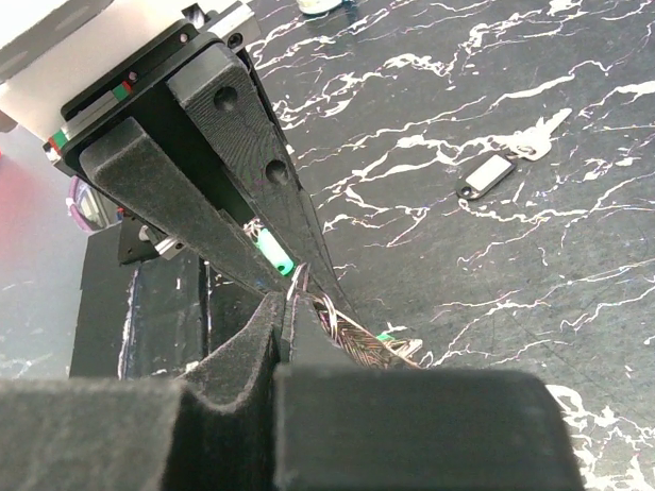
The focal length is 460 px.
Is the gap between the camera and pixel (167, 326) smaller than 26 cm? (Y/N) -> N.
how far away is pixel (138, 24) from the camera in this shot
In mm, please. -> 133 mm.
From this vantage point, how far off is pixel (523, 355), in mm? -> 259 mm.
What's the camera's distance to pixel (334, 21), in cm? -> 50.6 cm.
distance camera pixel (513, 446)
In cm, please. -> 3.1 cm.
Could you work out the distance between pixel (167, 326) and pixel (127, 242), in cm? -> 10.8 cm.
